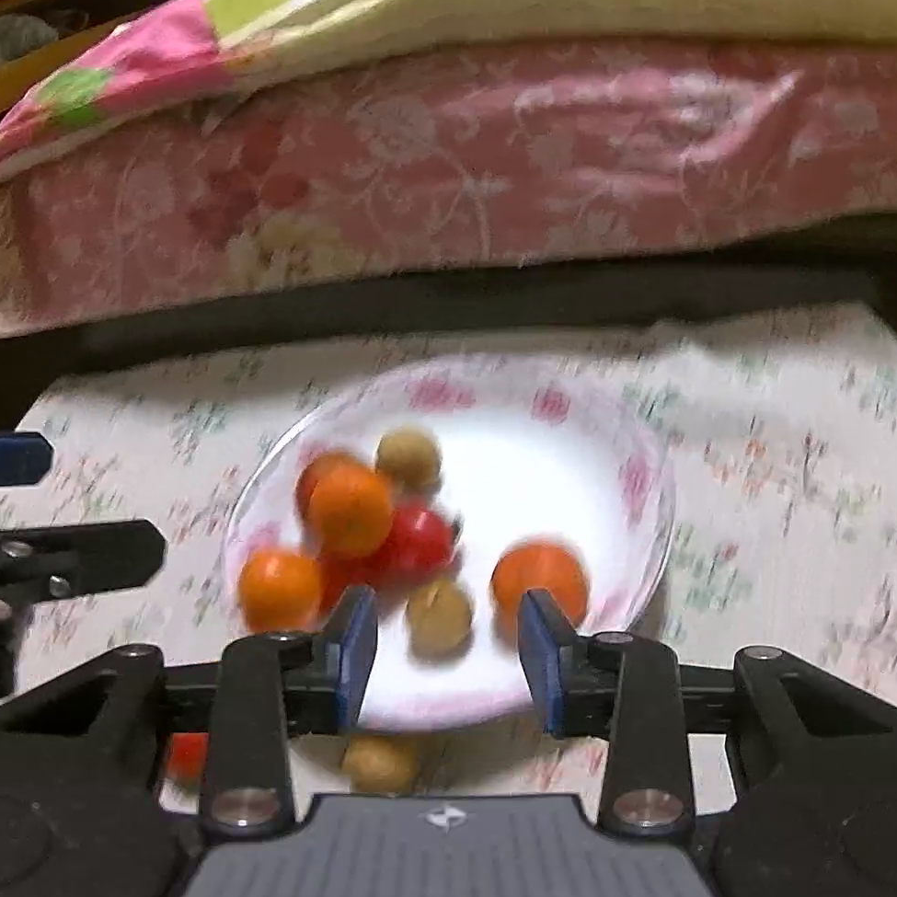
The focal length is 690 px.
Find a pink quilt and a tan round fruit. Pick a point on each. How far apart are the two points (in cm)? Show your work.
Pink quilt: at (523, 152), depth ≈ 31.7 cm
Tan round fruit: at (405, 451), depth ≈ 29.5 cm
Offset in the image plane ≈ 15.7 cm
Depth offset = 31.7 - 29.5 = 2.2 cm
Total distance = sqrt(offset in the image plane^2 + depth offset^2) = sqrt(15.7^2 + 2.2^2) = 15.9 cm
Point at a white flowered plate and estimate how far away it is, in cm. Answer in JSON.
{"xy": [543, 451], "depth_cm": 30.2}
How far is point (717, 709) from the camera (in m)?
0.087
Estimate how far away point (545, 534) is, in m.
0.274
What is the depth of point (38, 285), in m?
0.421
